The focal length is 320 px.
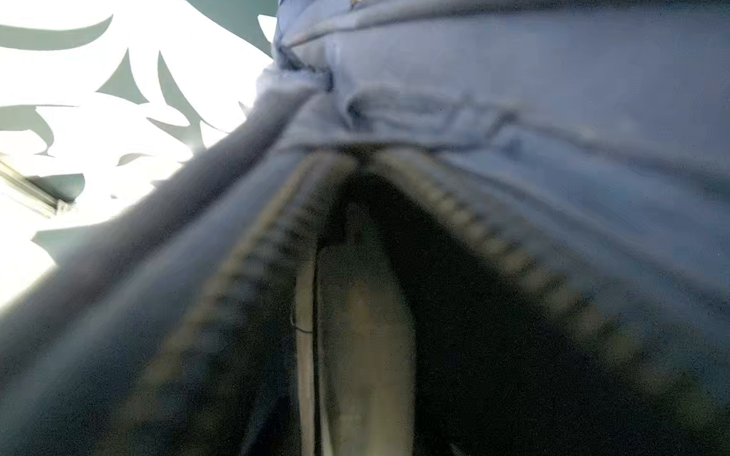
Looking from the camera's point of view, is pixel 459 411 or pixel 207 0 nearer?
pixel 459 411

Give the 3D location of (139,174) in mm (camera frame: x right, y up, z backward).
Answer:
(-390, 86, -542)

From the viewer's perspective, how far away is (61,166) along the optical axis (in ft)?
1.570

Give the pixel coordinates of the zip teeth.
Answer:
[506, 258]

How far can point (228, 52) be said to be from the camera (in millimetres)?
370

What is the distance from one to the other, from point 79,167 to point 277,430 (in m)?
0.615

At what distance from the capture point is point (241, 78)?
0.406 meters

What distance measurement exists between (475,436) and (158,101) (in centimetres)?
48.9

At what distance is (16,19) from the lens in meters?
0.284

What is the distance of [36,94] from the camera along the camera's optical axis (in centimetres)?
35.9

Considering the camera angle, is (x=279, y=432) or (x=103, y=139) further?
(x=103, y=139)

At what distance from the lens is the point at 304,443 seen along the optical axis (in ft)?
0.247

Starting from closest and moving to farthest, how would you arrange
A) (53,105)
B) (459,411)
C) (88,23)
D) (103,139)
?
(459,411) → (88,23) → (53,105) → (103,139)

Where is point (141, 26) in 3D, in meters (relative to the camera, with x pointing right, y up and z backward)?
(-0.227, 0.191, -0.318)

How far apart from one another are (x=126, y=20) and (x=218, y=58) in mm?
89

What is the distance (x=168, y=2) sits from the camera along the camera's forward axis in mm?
305

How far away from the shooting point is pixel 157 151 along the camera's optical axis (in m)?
0.500

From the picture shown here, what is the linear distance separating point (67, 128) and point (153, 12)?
23.1cm
